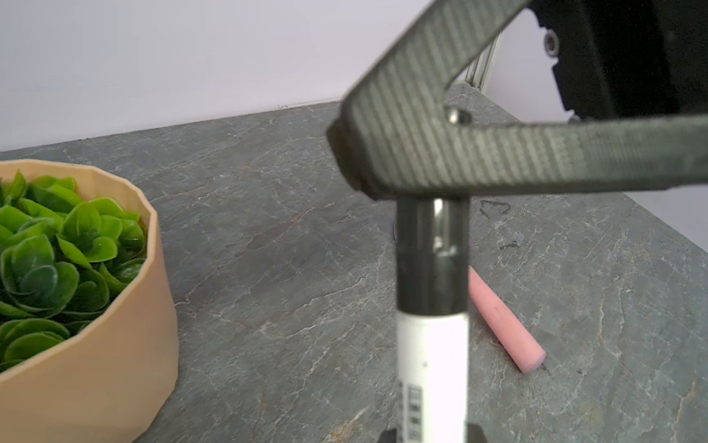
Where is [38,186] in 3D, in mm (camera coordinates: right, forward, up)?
(-163, 232, 16)

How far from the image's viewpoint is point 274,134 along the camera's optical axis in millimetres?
517

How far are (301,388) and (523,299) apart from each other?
0.737ft

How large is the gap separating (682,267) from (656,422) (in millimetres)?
237

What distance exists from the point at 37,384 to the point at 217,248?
210 mm

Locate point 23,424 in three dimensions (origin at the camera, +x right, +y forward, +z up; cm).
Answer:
(-13.1, 17.6, -7.8)

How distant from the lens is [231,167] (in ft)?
1.507

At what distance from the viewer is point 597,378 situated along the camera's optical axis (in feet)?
0.957

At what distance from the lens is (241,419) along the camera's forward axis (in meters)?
0.265

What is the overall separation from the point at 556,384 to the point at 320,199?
0.296 metres

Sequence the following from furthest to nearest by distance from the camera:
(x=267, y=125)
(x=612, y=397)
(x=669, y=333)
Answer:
(x=267, y=125) → (x=669, y=333) → (x=612, y=397)

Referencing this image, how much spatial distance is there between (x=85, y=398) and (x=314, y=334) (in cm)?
15.2

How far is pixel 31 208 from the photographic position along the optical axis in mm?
220

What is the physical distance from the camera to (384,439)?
73 mm

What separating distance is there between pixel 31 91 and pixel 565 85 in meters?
0.526

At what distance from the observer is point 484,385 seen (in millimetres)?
284

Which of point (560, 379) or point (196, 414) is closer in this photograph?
point (196, 414)

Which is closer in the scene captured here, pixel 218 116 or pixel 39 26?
pixel 39 26

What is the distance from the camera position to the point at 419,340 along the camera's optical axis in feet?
0.192

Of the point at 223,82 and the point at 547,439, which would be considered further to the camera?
the point at 223,82

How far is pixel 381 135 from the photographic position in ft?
0.186

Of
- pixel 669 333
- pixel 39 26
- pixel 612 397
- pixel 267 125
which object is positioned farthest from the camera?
pixel 267 125

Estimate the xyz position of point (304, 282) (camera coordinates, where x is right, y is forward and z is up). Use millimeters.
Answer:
(-41, 348, -53)
